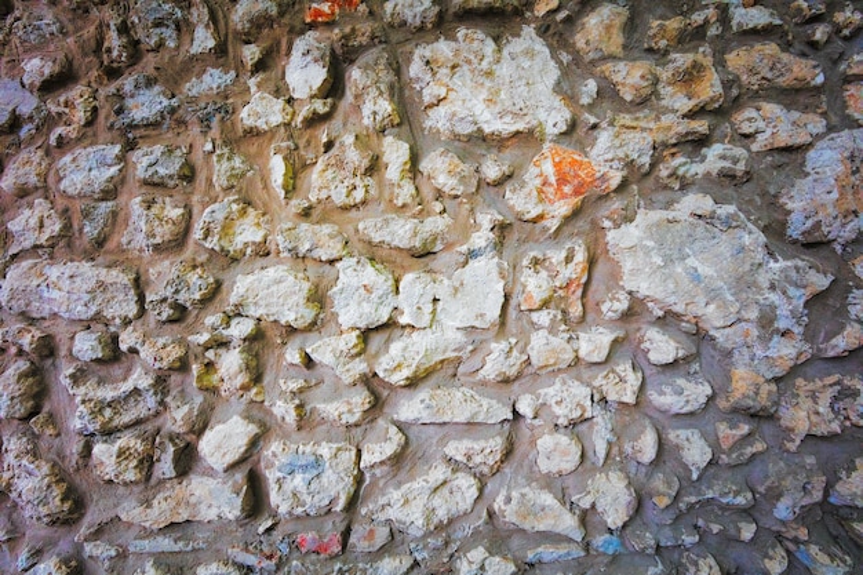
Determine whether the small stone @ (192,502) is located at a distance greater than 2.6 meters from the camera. No.
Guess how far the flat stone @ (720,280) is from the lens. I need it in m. 1.051
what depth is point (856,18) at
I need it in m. 1.048
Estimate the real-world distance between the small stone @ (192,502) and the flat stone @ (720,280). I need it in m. 1.222
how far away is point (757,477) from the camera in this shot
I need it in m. 1.035
